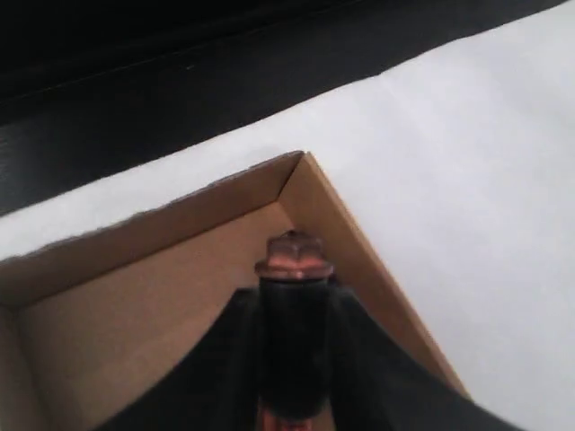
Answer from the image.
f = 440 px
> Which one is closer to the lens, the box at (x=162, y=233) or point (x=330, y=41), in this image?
The box at (x=162, y=233).
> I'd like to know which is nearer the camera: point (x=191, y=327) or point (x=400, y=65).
Point (x=191, y=327).
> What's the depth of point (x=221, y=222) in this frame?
Approximately 21.3 centimetres.
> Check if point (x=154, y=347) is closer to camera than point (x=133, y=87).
Yes.
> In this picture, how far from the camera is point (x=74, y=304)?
Approximately 18.8 centimetres.
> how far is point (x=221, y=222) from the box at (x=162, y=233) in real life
Approximately 3.3 centimetres.
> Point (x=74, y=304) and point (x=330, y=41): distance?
Approximately 20.6 centimetres.
